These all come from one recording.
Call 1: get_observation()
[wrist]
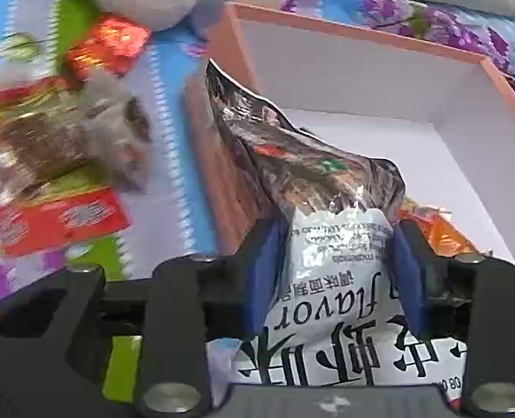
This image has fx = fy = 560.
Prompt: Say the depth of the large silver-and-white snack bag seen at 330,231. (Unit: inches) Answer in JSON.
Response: {"value_in": 5.9}

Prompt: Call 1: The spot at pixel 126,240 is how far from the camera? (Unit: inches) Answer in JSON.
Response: {"value_in": 16.5}

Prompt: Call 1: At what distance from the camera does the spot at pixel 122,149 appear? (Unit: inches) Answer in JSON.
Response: {"value_in": 16.7}

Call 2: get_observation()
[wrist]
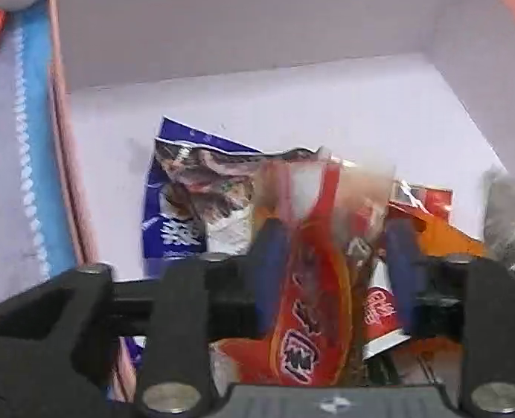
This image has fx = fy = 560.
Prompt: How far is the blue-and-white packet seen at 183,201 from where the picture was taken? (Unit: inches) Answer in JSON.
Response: {"value_in": 13.3}

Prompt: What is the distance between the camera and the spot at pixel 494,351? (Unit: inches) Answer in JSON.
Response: {"value_in": 2.8}

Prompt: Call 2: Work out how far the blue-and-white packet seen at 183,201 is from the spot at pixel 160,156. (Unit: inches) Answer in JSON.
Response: {"value_in": 1.3}

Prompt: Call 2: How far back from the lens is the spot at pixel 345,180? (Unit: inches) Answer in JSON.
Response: {"value_in": 6.5}

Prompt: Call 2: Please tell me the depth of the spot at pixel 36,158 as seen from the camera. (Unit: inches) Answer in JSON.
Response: {"value_in": 13.8}

